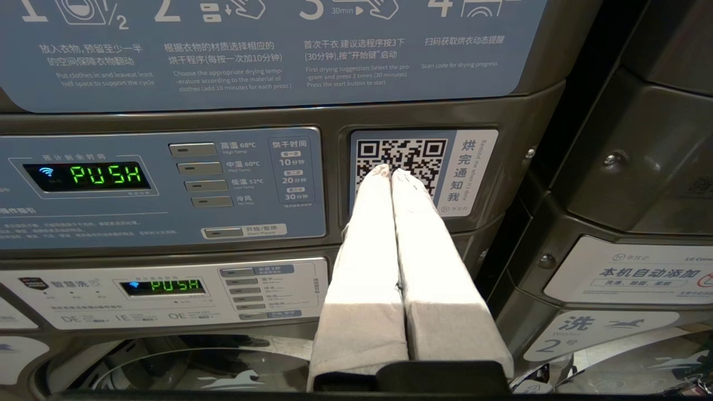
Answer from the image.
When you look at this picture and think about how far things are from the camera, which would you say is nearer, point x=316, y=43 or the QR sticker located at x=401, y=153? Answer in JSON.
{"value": "point x=316, y=43"}
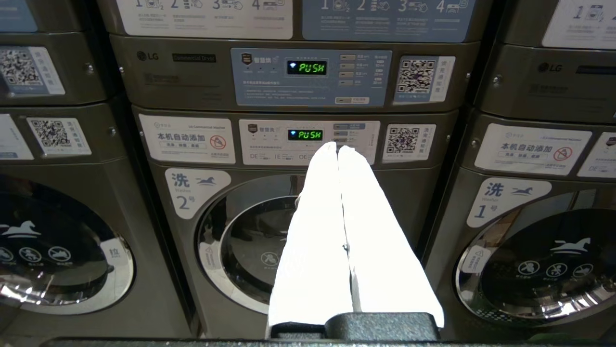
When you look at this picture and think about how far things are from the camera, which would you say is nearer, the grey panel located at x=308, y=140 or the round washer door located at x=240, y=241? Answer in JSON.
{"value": "grey panel"}
